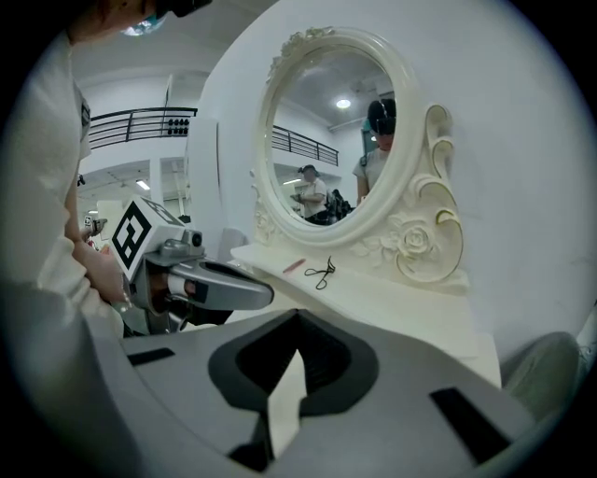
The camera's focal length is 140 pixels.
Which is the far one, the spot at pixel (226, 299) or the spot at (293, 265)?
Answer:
spot at (293, 265)
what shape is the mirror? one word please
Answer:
oval
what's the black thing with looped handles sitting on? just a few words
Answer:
the white ledge below the mirror
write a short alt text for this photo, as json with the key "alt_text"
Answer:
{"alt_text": "fisheye view from a gripper facing an ornate white vanity mirror, with people reflected in the glass"}
